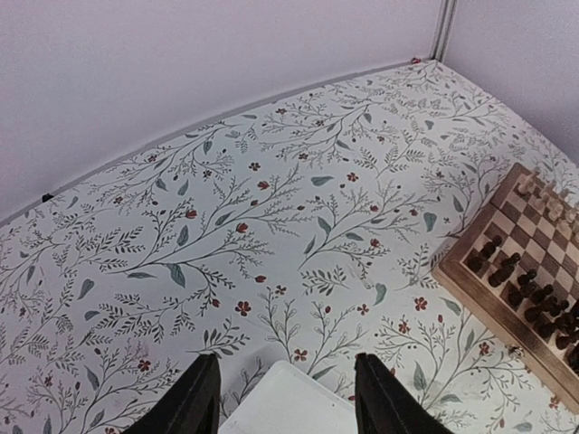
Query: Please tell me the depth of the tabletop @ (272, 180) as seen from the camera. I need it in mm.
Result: Looks like 429 mm.
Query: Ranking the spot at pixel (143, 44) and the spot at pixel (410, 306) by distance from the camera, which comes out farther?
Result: The spot at pixel (143, 44), by depth.
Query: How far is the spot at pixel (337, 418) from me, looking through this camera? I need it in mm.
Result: Approximately 246 mm.
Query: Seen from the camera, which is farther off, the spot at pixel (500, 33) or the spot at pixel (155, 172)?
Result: The spot at pixel (500, 33) is the more distant one.
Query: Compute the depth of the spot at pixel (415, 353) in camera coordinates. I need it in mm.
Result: I'd say 282 mm.
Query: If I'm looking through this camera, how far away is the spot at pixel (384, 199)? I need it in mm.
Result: 406 mm.
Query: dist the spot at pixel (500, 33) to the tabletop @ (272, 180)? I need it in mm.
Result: Roughly 668 mm.
